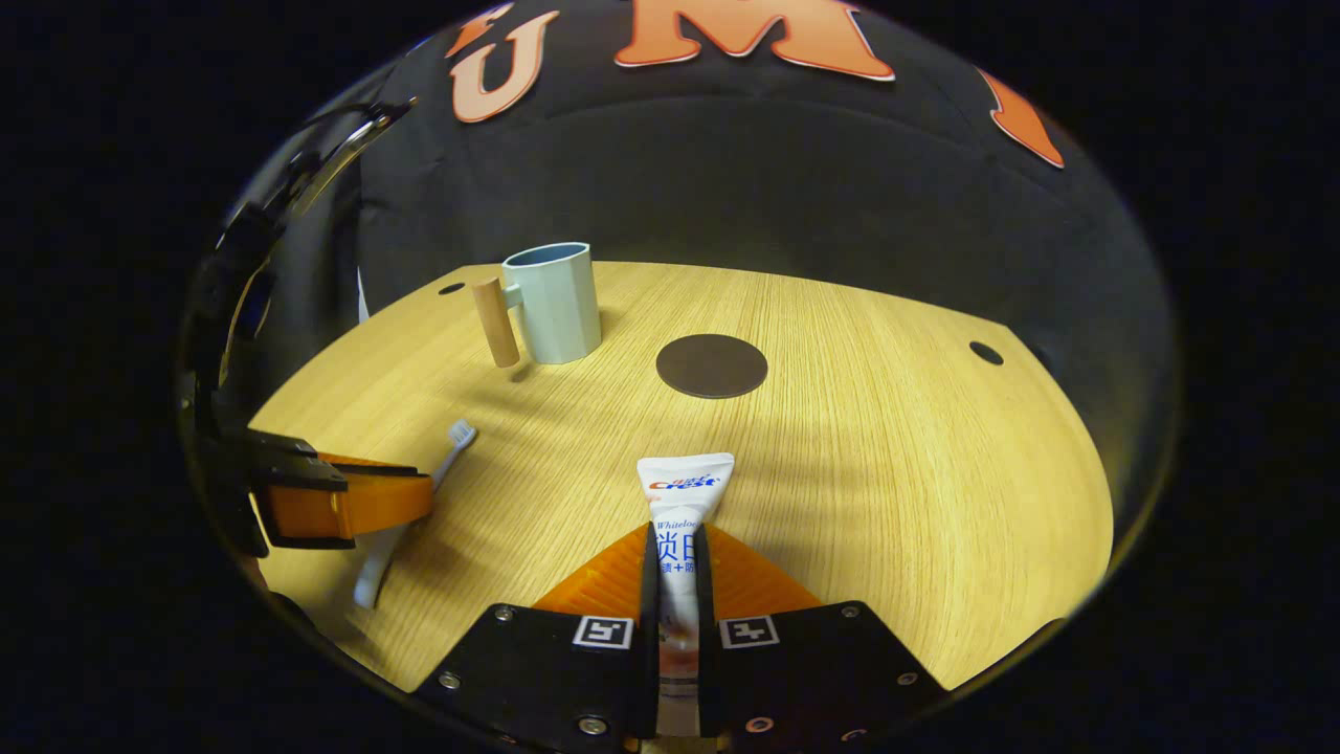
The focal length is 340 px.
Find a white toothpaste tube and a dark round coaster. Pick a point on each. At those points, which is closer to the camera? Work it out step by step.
White toothpaste tube: at (683, 491), depth ~ 15.4 cm
Dark round coaster: at (713, 366), depth ~ 26.6 cm
Comparison: 15.4 < 26.6
Closer to the camera: white toothpaste tube
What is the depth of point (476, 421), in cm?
22.4
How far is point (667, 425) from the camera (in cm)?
21.7
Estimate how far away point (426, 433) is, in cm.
21.3
